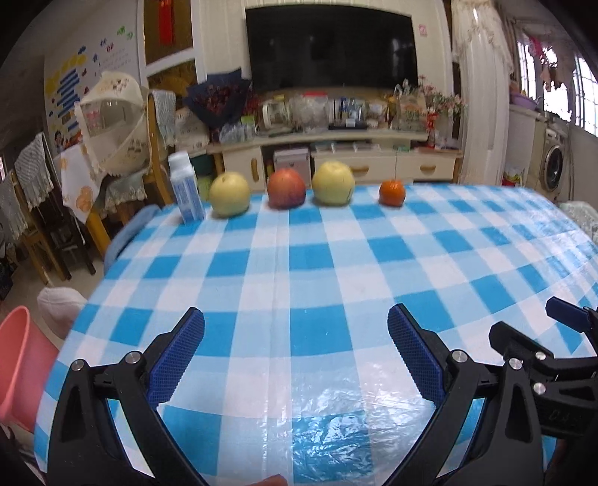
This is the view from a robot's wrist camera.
Range to the checked table located at (299, 280)?
(1) 263 mm
(2) 133 mm
(3) 67 mm
Answer: 1
Range to the red apple located at (286, 188)?
(1) 259 mm
(2) 393 mm
(3) 171 mm
(4) 594 mm
Answer: 2
Range to the orange located at (392, 193)?
(1) 152 mm
(2) 598 mm
(3) 240 mm
(4) 379 mm
Answer: 4
Range to the yellow pear located at (229, 194)?
(1) 802 mm
(2) 387 mm
(3) 557 mm
(4) 268 mm
Answer: 2
Range to the TV cabinet located at (336, 149)?
(1) 1328 mm
(2) 667 mm
Answer: 1
Range to the point at (464, 236)?
(1) 88 mm
(2) 163 mm
(3) 300 mm
Answer: 3
Any idea how far the red apple located at (286, 188) is from the orange located at (392, 193)?
(1) 189 mm
(2) 313 mm
Answer: 1
